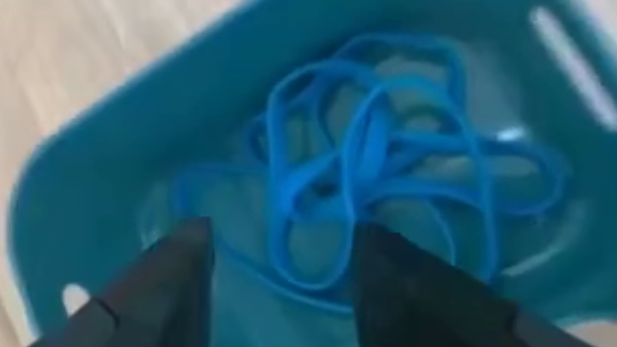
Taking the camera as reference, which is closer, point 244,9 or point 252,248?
point 244,9

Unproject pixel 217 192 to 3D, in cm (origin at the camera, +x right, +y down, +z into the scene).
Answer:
(-3.1, 0.6, 22.3)

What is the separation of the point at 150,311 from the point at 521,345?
1.50 inches

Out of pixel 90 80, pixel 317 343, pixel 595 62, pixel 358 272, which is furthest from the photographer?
pixel 90 80

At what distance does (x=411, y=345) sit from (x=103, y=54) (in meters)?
0.193

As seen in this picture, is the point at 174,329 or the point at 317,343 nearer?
the point at 174,329

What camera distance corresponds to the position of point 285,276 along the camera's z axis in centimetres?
21.1

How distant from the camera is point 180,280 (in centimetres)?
7.9

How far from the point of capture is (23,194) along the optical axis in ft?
0.585

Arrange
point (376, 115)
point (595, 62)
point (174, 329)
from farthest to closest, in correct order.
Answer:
point (376, 115) > point (595, 62) > point (174, 329)

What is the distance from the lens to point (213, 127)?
210mm

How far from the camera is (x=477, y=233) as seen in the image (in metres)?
0.199

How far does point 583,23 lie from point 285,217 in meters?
0.104

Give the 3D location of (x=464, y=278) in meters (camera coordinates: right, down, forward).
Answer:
(0.019, 0.013, 0.087)

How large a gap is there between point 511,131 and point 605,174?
0.032m

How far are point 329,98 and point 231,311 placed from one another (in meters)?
0.076

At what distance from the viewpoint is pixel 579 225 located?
0.620ft

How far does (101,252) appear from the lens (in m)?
0.206

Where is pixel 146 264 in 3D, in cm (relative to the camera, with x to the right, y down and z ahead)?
(-2.1, 1.2, 8.3)

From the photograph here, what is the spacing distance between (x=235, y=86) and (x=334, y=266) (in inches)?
2.51

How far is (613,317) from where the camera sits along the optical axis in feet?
0.486

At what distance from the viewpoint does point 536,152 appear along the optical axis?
195 mm

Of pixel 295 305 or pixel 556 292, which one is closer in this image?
pixel 556 292
